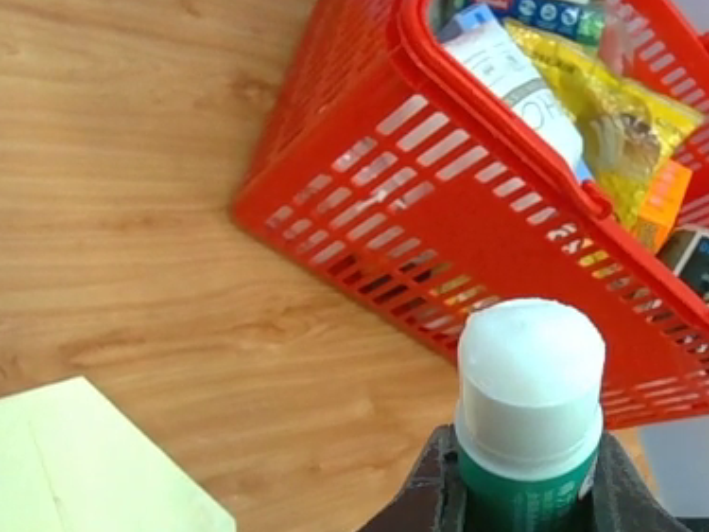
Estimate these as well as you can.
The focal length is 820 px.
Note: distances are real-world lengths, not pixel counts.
Question: Between the spot at pixel (303, 485) and the spot at pixel (290, 36), how far is it?
Answer: 37.9 centimeters

Question: Estimate the distance that separates the spot at pixel (40, 135) and the spot at pixel (322, 180).
Answer: 16.8 centimeters

Question: Does the gap between the lens and the spot at pixel (40, 135) exceed 40 centimeters? Reply YES or NO.
Answer: YES

Question: what is distance of the spot at pixel (322, 180) to the camera
Answer: 53.6 centimeters

Question: camera to the spot at pixel (38, 80) distance pls
Answer: 56.7 centimeters

Question: How far from the camera would you say the spot at pixel (628, 362) is?
Answer: 60.9 centimeters

Question: Need depth of the spot at pixel (456, 461) from the camera.
Answer: 11.8 centimeters

Question: Along the viewing direction, how far away is the spot at pixel (290, 36)?
Answer: 73.1 centimeters

